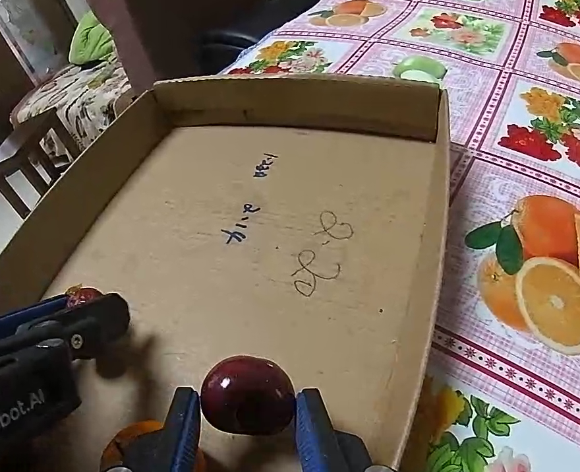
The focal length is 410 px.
Depth-wise, which is further back, the spot at <341, 331> or the spot at <24, 73>?
spot at <24, 73>
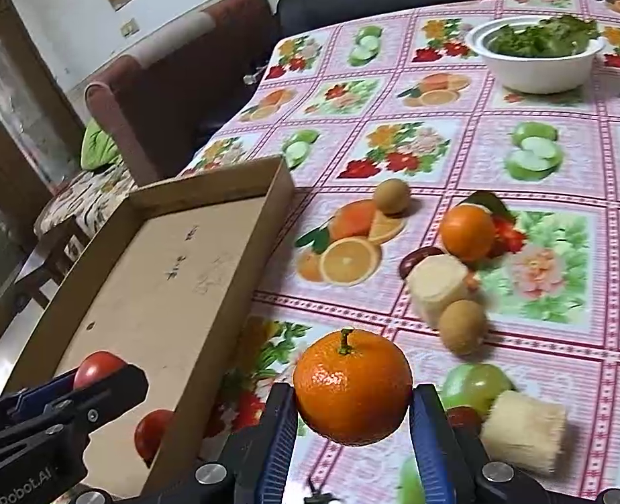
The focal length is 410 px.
Depth-wise, which is further back, the spot at <500, 223> or the spot at <570, 54>?
spot at <570, 54>
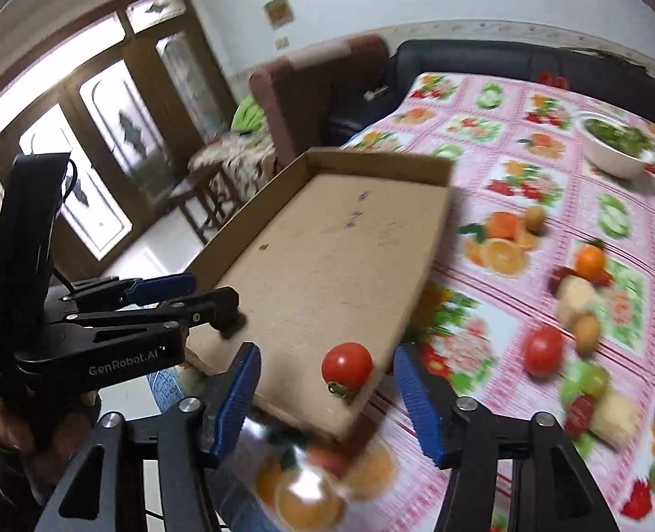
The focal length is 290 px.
Depth-wise, which is further back, the spot at <194, 483> or the spot at <334, 46>?
spot at <334, 46>
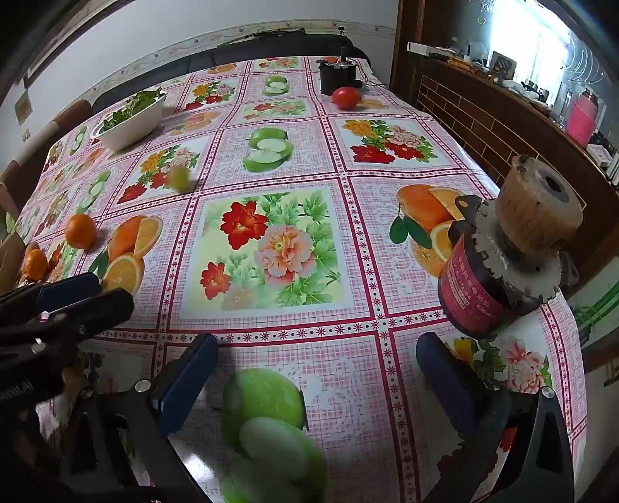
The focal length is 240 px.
Depth-wise, which is further back, the spot at <411, 129> or the spot at <493, 332>?
spot at <411, 129>
